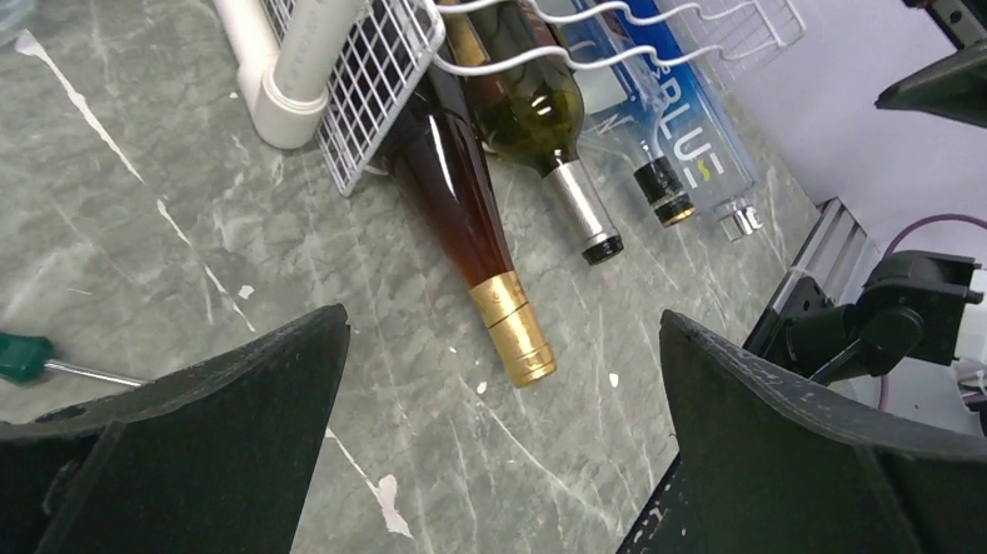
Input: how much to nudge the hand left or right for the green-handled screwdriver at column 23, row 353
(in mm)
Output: left: 191 millimetres
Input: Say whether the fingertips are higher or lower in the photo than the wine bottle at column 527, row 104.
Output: lower
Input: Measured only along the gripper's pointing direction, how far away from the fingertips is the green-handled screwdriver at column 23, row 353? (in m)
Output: 0.021 metres
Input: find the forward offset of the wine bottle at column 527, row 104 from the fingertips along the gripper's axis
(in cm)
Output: 22.2 centimetres
